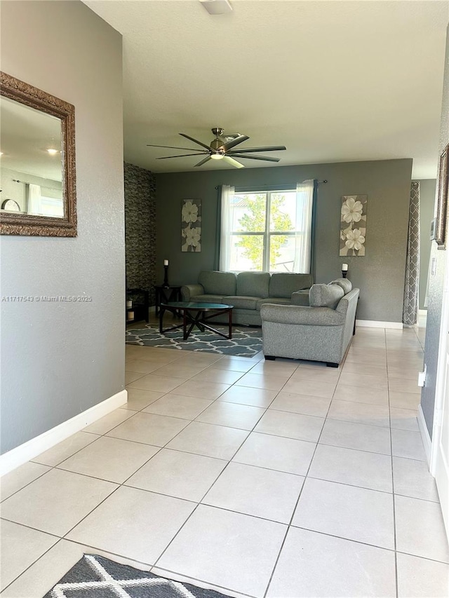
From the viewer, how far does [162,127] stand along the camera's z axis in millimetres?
4785

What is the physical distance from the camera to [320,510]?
183 centimetres

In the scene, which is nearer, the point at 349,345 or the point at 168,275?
the point at 349,345

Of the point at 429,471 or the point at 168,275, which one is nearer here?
the point at 429,471

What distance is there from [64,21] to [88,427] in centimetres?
251

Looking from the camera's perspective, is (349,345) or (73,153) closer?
(73,153)

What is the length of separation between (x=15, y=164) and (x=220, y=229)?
536 cm

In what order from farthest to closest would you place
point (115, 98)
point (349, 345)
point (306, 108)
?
point (349, 345) > point (306, 108) > point (115, 98)

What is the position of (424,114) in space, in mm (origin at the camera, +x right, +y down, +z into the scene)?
(2123, -1956, 4152)

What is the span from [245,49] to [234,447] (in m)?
2.80

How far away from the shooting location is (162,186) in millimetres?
7758

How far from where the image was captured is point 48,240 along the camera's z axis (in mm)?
2262

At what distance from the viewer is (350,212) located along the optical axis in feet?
21.3

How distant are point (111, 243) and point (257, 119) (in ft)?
8.51

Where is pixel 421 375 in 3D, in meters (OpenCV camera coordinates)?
(1.38, 0.54, 2.76)

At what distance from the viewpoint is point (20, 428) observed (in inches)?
85.4

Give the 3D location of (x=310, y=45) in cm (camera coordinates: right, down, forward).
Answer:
(62, -183, 284)

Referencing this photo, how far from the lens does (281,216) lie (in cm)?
704

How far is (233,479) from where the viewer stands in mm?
2072

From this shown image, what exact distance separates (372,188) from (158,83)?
4.15 meters

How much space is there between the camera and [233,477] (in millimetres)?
2092

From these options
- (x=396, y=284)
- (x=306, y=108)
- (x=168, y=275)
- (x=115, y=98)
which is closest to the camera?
(x=115, y=98)

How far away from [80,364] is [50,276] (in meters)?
0.64
